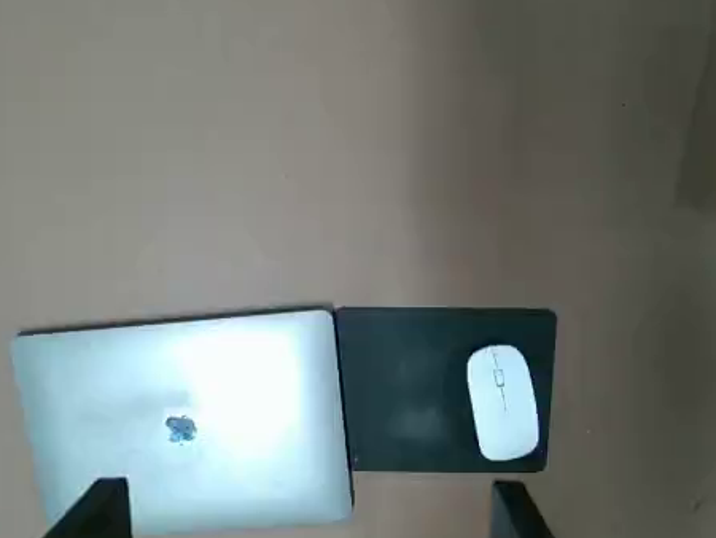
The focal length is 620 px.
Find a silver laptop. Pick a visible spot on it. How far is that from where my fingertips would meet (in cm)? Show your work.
Where the fingertips would meet: pixel (315, 489), depth ≈ 15.6 cm
Silver laptop: pixel (215, 414), depth ≈ 58.0 cm
Ahead = object depth - fingertip depth = 58.0 - 15.6 = 42.4 cm
Right of the fingertips ≈ -11.6 cm
Down from the fingertips ≈ 6.7 cm
Straight-line distance = √(ahead² + right² + down²) = √(42.4² + (-11.6)² + 6.7²) = 44.5 cm
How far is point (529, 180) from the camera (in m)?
0.549
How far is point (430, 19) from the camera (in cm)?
52.5
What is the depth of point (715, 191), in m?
0.549
